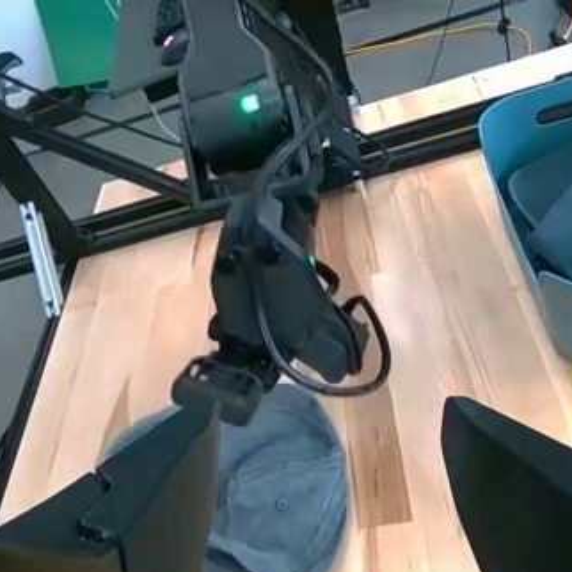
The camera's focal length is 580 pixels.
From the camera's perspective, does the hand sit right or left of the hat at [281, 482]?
right

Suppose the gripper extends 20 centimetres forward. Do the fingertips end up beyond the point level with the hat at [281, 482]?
no

